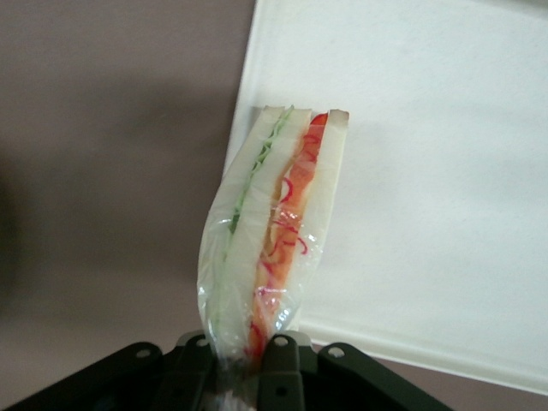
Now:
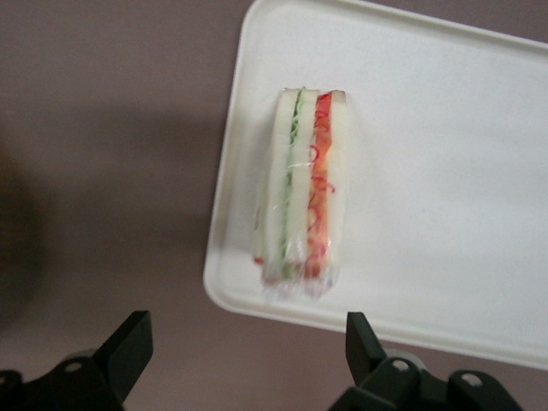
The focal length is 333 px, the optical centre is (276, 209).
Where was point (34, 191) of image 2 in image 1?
[8, 176]
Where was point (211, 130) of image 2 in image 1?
[217, 115]
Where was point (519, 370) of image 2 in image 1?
out of view
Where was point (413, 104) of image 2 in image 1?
[465, 93]
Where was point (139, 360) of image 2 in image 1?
on the gripper
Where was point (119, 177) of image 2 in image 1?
[107, 165]
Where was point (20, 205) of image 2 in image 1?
out of view
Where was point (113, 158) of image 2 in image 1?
[100, 143]
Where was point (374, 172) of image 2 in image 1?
[409, 174]
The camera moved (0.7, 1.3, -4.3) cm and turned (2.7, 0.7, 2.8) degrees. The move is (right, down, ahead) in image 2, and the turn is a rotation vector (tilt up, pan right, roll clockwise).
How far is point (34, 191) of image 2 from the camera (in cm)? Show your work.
Match in image 1: (8, 176)
Lens distortion: small
With the camera's turn undone = (8, 176) rotated by (-2.7, -0.7, -2.8) degrees = (1, 205)
Disparity in x = 1 − 34 = -33 px
Pixels from centre = 1 − 276 = -275 px
Depth = (focal length × move right − pixels from centre × move ahead) ÷ disparity = (333 × 0.7 − (-275) × (-4.3)) ÷ (-33) = (233.1 − 1182.5) ÷ (-33) = -949.4 ÷ (-33) = 28.8 cm
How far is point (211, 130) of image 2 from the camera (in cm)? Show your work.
Match in image 1: (217, 115)
Lens distortion: small
With the camera's turn undone = (217, 115) rotated by (-2.7, -0.7, -2.8) degrees = (209, 135)
Disparity in y = 135 − 130 = 5 px, too small to triangulate
Depth ≈ 26.8 cm
